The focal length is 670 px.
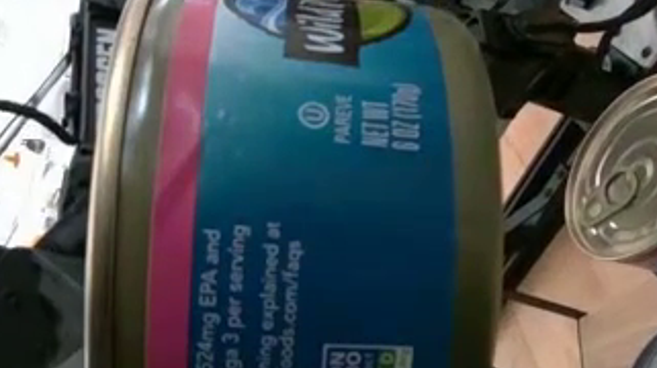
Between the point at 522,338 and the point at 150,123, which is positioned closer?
the point at 150,123

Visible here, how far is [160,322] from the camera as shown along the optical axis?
2.76 inches

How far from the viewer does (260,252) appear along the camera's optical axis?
72mm

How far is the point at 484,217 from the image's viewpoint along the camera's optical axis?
7.9cm

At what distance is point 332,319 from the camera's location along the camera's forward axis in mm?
73

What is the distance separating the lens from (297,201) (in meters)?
0.074

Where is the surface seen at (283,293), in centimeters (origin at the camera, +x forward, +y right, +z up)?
(7.2, -0.5, -1.2)

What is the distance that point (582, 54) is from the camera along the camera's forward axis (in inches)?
22.87

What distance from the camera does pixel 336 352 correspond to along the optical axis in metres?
0.074

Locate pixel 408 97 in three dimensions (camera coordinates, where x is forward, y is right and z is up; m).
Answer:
(0.082, 0.009, 0.010)

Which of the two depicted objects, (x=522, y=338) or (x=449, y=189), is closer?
(x=449, y=189)

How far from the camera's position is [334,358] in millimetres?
74

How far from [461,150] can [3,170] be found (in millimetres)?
4318

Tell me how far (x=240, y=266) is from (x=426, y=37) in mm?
38

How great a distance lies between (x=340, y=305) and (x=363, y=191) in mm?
13

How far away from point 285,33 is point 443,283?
0.117 feet

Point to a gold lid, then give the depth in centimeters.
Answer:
(99,289), 7.0 centimeters
